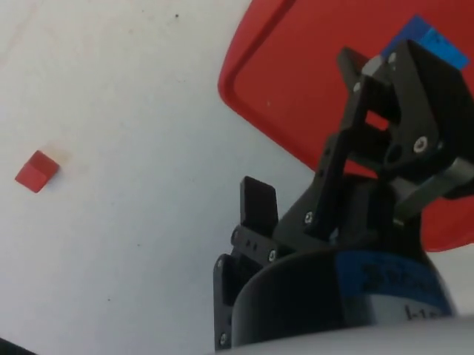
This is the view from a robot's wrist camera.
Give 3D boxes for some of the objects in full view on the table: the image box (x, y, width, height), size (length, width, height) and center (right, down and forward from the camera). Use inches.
- red cube: [15, 151, 44, 42], [1.2, 1.2, 1.1], [-8.7, -0.3, 20.0] in

